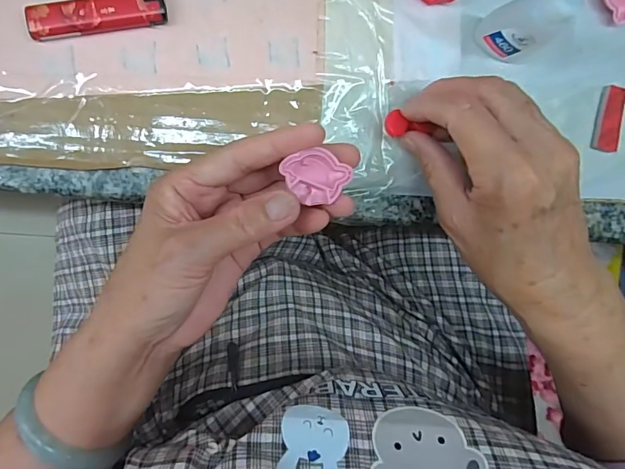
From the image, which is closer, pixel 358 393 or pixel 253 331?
pixel 358 393

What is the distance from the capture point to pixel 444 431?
22.8cm

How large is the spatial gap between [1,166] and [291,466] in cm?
22.3

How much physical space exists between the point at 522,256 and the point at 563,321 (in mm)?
46

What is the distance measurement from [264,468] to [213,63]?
212 millimetres

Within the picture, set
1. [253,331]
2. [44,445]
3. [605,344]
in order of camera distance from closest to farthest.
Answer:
[44,445] → [605,344] → [253,331]

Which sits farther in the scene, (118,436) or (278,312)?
(278,312)

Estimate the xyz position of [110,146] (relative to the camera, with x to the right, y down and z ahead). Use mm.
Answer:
(-116, -51, 237)

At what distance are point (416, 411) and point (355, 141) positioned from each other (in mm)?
151

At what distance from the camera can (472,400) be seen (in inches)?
14.92

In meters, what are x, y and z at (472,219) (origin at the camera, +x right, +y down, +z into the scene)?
(0.082, -0.009, 0.235)

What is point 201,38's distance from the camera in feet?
0.801

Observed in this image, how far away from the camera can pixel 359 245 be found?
0.464 meters

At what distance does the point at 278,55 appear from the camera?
254 mm

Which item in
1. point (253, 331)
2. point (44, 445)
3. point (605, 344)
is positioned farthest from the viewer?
point (253, 331)

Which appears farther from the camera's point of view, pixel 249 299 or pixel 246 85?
pixel 249 299

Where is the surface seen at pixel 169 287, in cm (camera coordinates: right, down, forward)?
(-6.6, 2.4, 19.7)

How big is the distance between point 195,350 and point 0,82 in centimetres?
22.0

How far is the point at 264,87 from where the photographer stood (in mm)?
254

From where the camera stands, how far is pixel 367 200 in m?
0.282

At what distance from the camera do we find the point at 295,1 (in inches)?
9.96

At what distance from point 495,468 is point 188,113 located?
236 millimetres

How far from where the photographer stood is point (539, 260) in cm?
22.7
